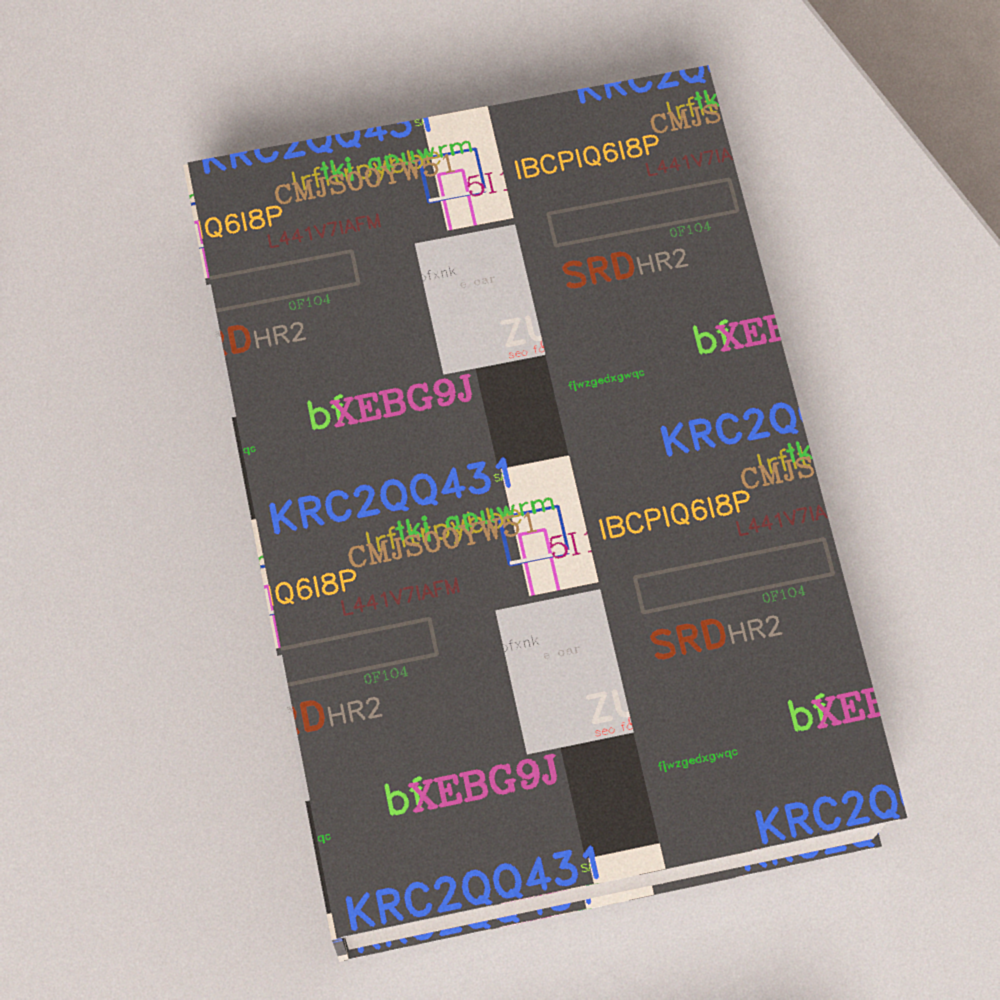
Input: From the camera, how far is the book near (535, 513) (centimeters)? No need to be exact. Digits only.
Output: 53
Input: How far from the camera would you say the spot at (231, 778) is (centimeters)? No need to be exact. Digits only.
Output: 55
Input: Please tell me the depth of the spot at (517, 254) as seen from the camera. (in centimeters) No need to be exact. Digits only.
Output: 55
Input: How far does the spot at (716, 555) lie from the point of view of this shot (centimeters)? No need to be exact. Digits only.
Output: 53
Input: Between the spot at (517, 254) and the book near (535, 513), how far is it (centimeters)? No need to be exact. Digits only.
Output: 6
